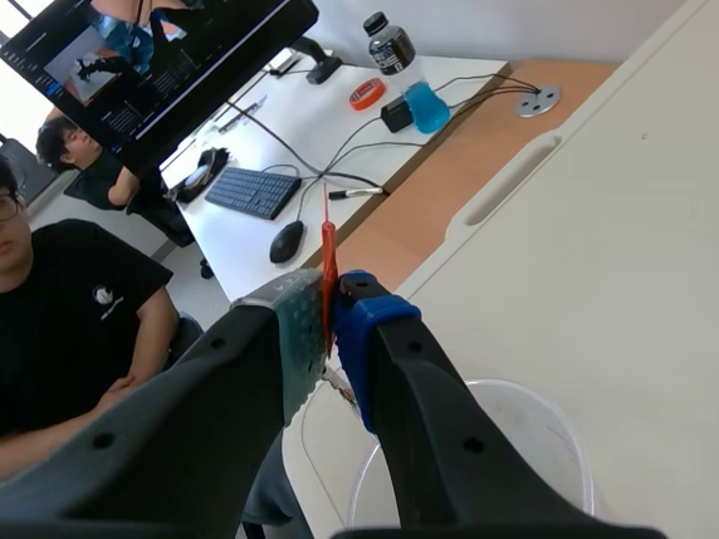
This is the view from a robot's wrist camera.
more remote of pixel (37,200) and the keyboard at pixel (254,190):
Pixel (37,200).
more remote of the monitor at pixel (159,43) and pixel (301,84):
Pixel (301,84).
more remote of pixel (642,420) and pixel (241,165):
Pixel (241,165).
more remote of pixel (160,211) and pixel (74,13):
Pixel (160,211).
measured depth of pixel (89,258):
43.8 in.
